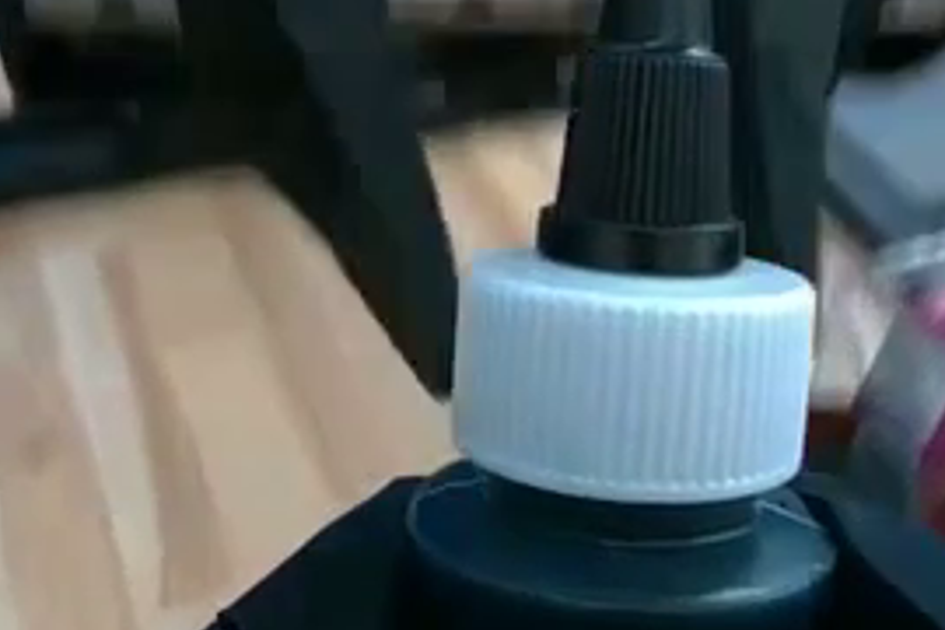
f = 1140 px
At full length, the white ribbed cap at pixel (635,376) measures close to 2.7 cm.
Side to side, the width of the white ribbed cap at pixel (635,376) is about 1.6 cm.
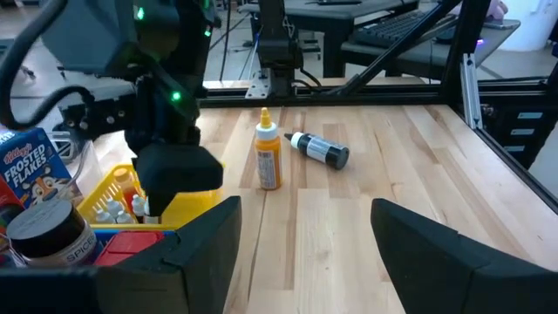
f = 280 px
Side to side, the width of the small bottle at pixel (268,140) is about 3.2 cm.
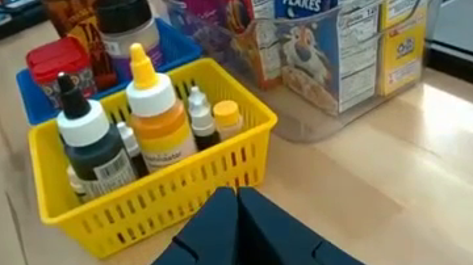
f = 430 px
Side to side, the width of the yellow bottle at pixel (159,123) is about 2.7 cm.
